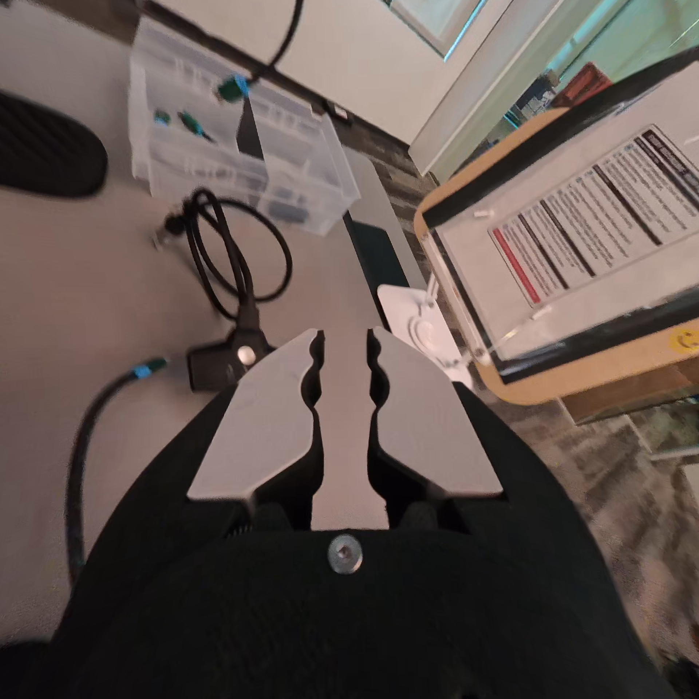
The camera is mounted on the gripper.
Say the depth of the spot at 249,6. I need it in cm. 197.7 cm
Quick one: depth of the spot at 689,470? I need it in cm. 313.7 cm
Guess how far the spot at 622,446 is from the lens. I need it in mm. 2627 mm
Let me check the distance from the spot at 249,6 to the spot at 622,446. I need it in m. 4.507 m
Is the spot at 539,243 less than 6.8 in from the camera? No
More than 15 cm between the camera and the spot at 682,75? Yes
